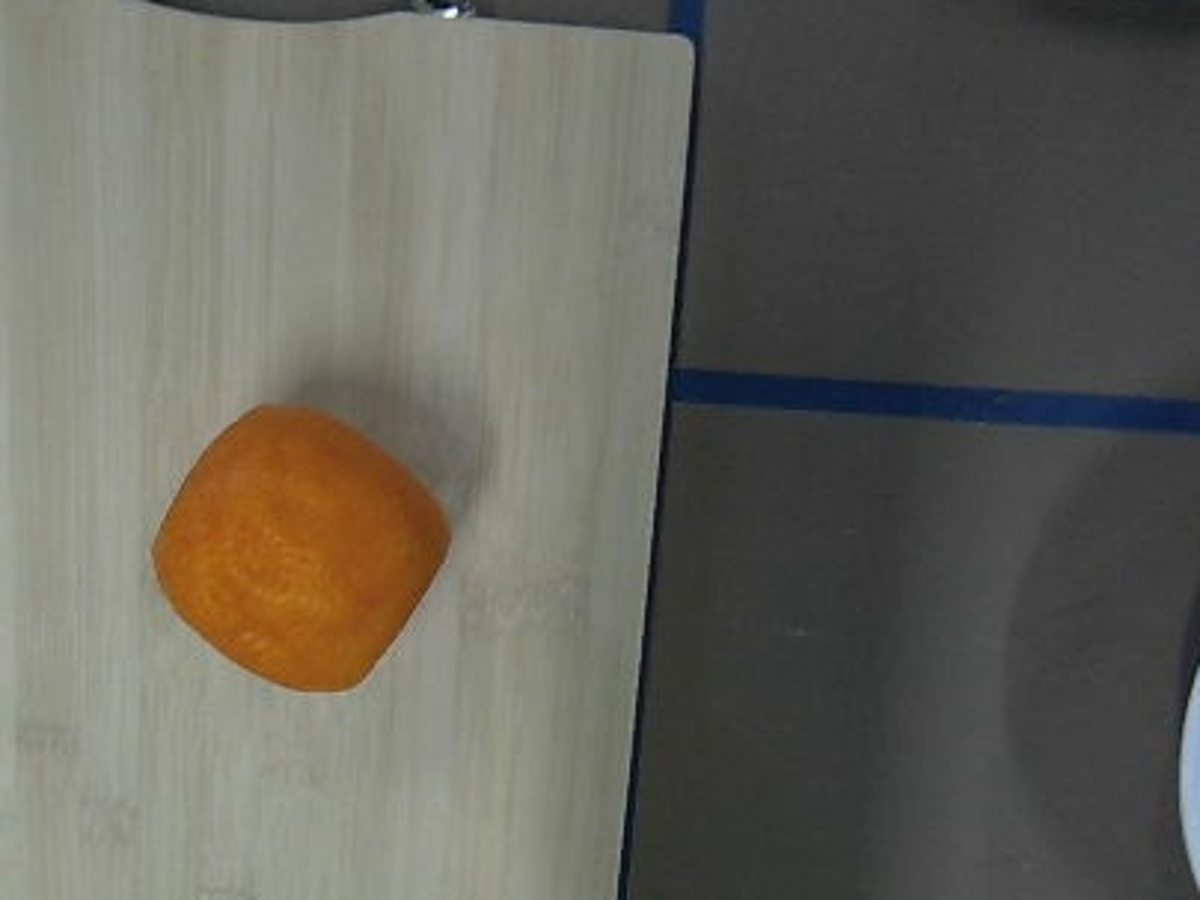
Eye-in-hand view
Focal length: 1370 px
the orange span across = 2.5 inches
viewer distance to the orange = 12.3 inches
